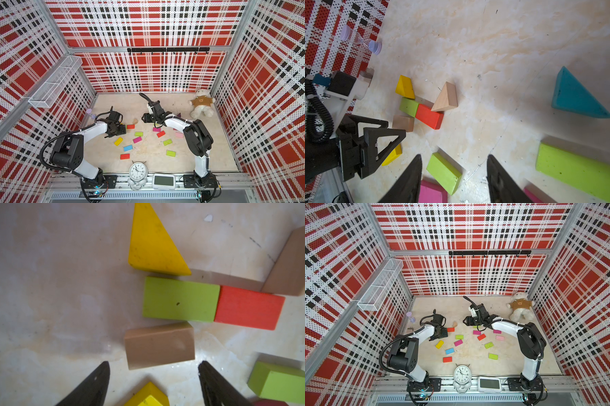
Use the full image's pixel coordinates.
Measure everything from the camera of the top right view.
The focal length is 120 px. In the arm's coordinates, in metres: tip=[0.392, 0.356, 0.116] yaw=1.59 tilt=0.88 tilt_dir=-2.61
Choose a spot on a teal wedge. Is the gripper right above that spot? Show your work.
Teal wedge: pixel (575, 97)
Going straight down, the gripper lands at: (487, 147)
Offset right in the image ~ 0.100 m
Offset up in the image ~ 0.054 m
Image right, in the arm's axes = (cos(yaw), sin(yaw)) = (cos(1.59), sin(1.59)) = (-0.019, 1.000)
Image up, in the arm's axes = (-sin(yaw), cos(yaw)) = (-1.000, -0.019)
Move = offset right * image right + offset up * image up = 0.100 * (-0.019, 1.000) + 0.054 * (-1.000, -0.019) = (-0.056, 0.099) m
Target = tip + move = (0.392, 0.356) + (-0.056, 0.099) = (0.336, 0.455) m
Length of the move = sqrt((-0.056)**2 + 0.099**2) = 0.114 m
Lined up (within 0.02 m)? 0.114 >= 0.02, so no
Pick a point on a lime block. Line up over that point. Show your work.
Lime block: pixel (443, 172)
Going straight down, the gripper lands at: (487, 147)
Offset right in the image ~ -0.072 m
Offset up in the image ~ -0.040 m
Image right, in the arm's axes = (cos(yaw), sin(yaw)) = (cos(1.59), sin(1.59)) = (-0.019, 1.000)
Image up, in the arm's axes = (-sin(yaw), cos(yaw)) = (-1.000, -0.019)
Move = offset right * image right + offset up * image up = -0.072 * (-0.019, 1.000) + (-0.040) * (-1.000, -0.019) = (0.041, -0.071) m
Target = tip + move = (0.392, 0.356) + (0.041, -0.071) = (0.433, 0.285) m
Length of the move = sqrt(0.041**2 + (-0.071)**2) = 0.082 m
Already lined up (within 0.02 m)? 0.082 >= 0.02, so no
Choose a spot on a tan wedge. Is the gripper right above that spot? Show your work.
Tan wedge: pixel (446, 99)
Going straight down, the gripper lands at: (487, 147)
Offset right in the image ~ -0.055 m
Offset up in the image ~ 0.070 m
Image right, in the arm's axes = (cos(yaw), sin(yaw)) = (cos(1.59), sin(1.59)) = (-0.019, 1.000)
Image up, in the arm's axes = (-sin(yaw), cos(yaw)) = (-1.000, -0.019)
Move = offset right * image right + offset up * image up = -0.055 * (-0.019, 1.000) + 0.070 * (-1.000, -0.019) = (-0.069, -0.056) m
Target = tip + move = (0.392, 0.356) + (-0.069, -0.056) = (0.323, 0.300) m
Length of the move = sqrt((-0.069)**2 + (-0.056)**2) = 0.089 m
Lined up (within 0.02 m)? 0.089 >= 0.02, so no
